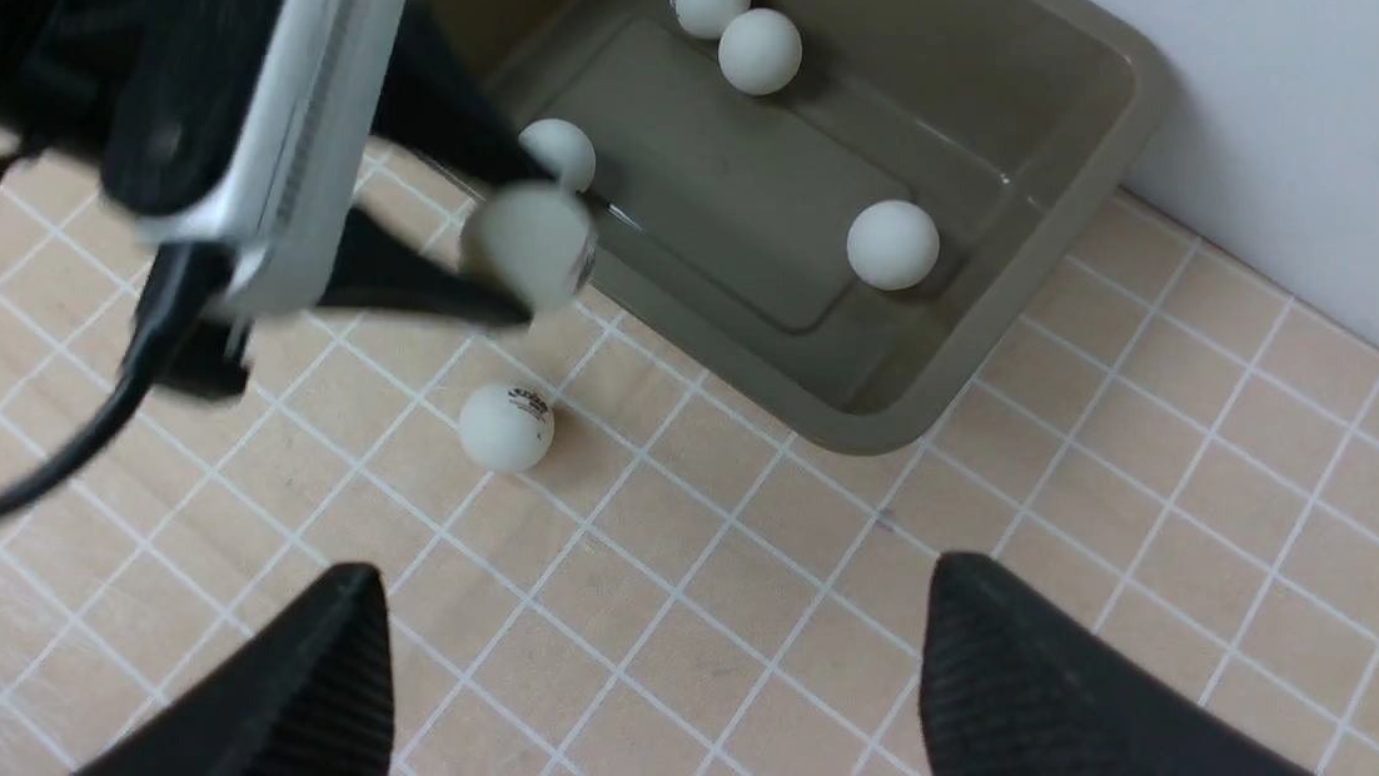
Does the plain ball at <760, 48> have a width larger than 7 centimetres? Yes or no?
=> no
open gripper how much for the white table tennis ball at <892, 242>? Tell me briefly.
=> Just about 4.0 centimetres.
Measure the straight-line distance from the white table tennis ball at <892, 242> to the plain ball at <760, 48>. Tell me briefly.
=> Straight line: 11.6 centimetres.
